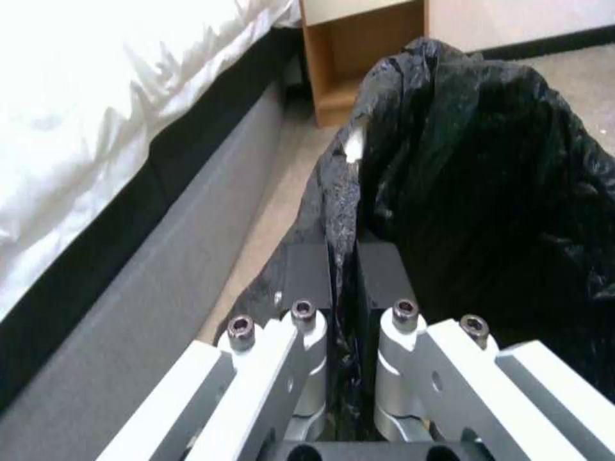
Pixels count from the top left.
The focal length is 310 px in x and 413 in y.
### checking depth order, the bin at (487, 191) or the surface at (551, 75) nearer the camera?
It looks like the bin at (487, 191) is nearer.

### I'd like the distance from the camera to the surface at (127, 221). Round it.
Its depth is about 50cm.

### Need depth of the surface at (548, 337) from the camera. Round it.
Somewhere near 22cm.

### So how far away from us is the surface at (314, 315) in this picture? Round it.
That's 9cm.

